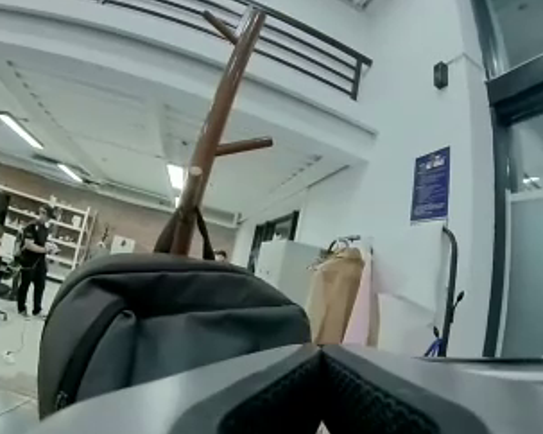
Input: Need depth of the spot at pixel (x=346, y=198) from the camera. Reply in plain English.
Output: The camera is separated from the spot at pixel (x=346, y=198) by 2.55 m.
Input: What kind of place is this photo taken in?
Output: It is an indoor workspace with white walls, ceiling lights and a railed upper level.
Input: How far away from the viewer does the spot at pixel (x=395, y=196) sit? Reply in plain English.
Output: The z-distance from the camera to the spot at pixel (x=395, y=196) is 1.84 m.
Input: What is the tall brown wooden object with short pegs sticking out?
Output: It is a wooden coat rack.
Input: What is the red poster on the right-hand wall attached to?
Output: The poster is dark blue, not red; it's on a white wall.
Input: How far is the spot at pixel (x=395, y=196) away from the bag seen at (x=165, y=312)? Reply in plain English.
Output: The estimated distance from the bag seen at (x=165, y=312) to the spot at pixel (x=395, y=196) is 1.89 m.
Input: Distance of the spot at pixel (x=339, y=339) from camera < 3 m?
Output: Yes.
